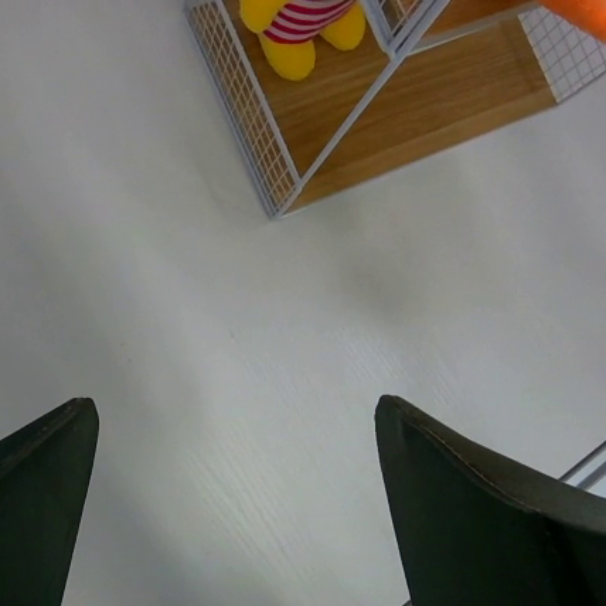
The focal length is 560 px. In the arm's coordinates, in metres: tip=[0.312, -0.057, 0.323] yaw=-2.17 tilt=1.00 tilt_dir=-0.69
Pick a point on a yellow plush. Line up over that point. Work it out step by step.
Yellow plush: at (285, 24)
Going straight down, the gripper lands at: (188, 408)
Error right in the picture ≈ 0.069 m
Error up in the picture ≈ 0.293 m
Picture right, in the arm's axes = (cos(yaw), sin(yaw)) = (cos(-2.17), sin(-2.17)) = (-0.564, -0.826)
Picture up, in the arm's axes = (-sin(yaw), cos(yaw)) = (0.826, -0.564)
Move = error right × picture right + error up × picture up = 0.069 × (-0.564, -0.826) + 0.293 × (0.826, -0.564) = (0.203, -0.222) m
Target = tip + move = (0.312, -0.057) + (0.203, -0.222) = (0.515, -0.279) m
Distance to move = √(0.203² + (-0.222)²) = 0.301 m
Lined up to begin with (within 0.02 m)? 0.301 ≥ 0.02, so no
